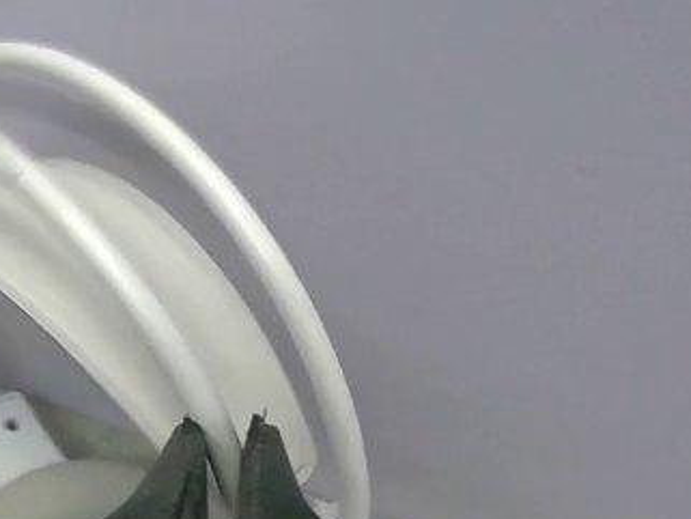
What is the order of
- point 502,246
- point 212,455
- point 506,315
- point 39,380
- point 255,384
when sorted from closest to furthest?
point 212,455 < point 255,384 < point 502,246 < point 506,315 < point 39,380

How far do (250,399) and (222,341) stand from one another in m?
0.012

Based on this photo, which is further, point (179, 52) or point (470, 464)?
point (470, 464)

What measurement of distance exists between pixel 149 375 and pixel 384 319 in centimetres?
11.2

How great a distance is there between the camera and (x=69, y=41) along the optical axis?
181 millimetres

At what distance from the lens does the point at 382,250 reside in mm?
223

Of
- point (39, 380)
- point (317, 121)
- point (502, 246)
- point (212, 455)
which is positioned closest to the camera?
point (212, 455)

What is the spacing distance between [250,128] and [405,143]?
3.5 cm

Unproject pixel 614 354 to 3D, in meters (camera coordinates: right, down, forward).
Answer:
(0.076, 0.027, 0.246)

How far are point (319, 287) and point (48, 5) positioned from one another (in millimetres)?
104

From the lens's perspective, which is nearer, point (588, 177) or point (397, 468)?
point (588, 177)

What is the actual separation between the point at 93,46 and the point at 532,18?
9.0 cm

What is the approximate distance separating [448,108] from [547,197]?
0.112 feet

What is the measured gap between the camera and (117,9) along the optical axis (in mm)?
173

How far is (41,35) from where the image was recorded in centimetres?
18.1

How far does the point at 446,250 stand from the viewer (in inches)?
8.65

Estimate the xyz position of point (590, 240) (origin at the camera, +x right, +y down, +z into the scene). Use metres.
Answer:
(0.058, -0.004, 0.210)

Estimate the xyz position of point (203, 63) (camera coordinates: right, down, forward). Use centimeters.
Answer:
(-3.0, -4.1, 18.2)

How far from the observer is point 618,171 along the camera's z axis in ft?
0.631

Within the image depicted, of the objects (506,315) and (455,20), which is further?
(506,315)

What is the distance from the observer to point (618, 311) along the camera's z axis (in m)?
0.231

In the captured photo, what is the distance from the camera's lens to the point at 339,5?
167 millimetres

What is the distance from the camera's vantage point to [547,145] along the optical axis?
18.9cm
